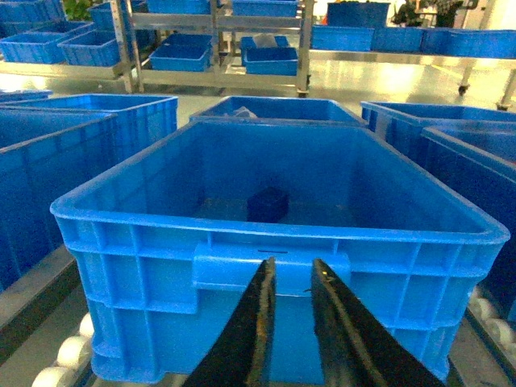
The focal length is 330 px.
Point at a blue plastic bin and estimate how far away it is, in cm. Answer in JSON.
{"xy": [158, 222], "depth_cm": 21.0}
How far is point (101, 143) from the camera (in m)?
0.59
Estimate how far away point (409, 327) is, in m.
0.23
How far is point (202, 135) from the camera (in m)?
0.60
